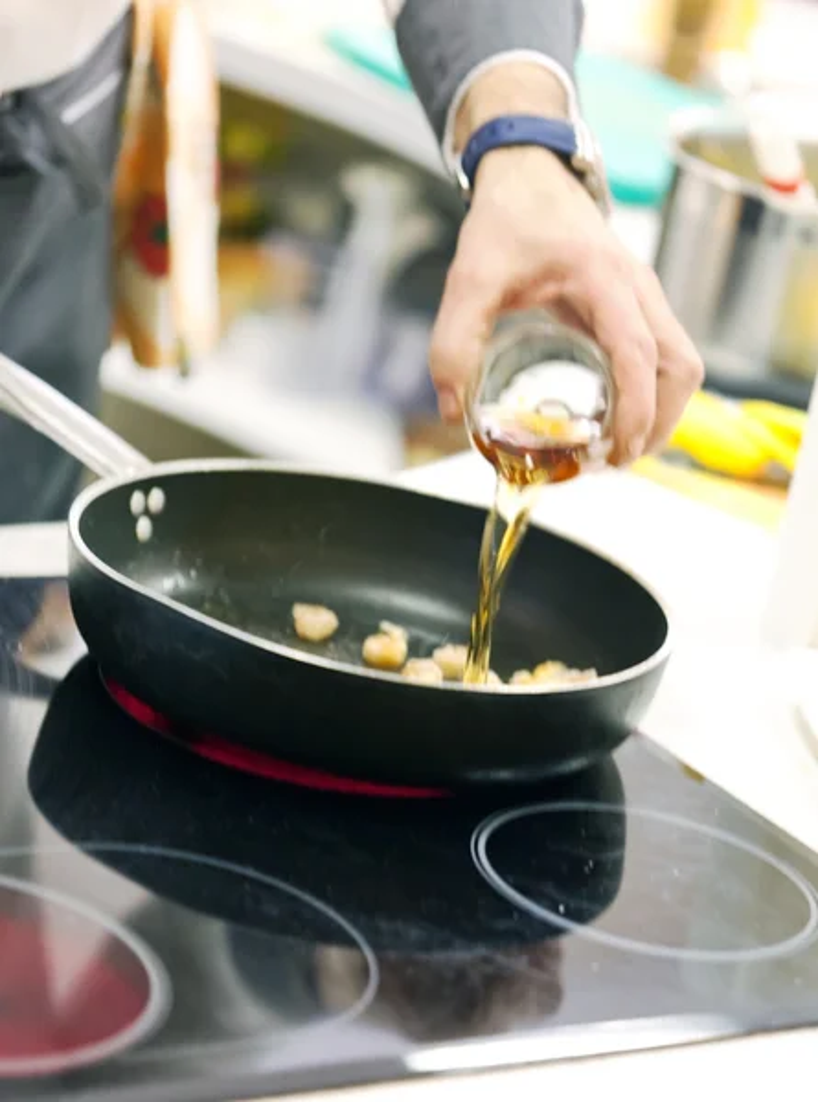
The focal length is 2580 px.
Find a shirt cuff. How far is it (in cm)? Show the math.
Pixel: (486, 68)
Edges: (445, 123), (557, 63)
Size in the image = sqrt((557 - 445)^2 + (123 - 63)^2) = 127 px
Real size: about 6.4 cm
Distance = focal length * real size / size in the image = 2580 * 6.4 / 127 = 130.0 cm
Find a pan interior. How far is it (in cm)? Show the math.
Pixel: (366, 570)
Edges: (79, 520), (664, 625)
Size in the image = sqrt((664 - 79)^2 + (625 - 520)^2) = 594 px
Real size: about 27.8 cm
Distance = focal length * real size / size in the image = 2580 * 27.8 / 594 = 120.7 cm
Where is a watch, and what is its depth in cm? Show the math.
Pixel: (545, 138)
Edges: (467, 142), (602, 158)
Size in the image = sqrt((602 - 467)^2 + (158 - 142)^2) = 136 px
Real size: about 6.4 cm
Distance = focal length * real size / size in the image = 2580 * 6.4 / 136 = 121.4 cm
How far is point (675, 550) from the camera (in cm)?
135.0
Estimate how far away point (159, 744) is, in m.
1.047
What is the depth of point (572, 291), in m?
1.162
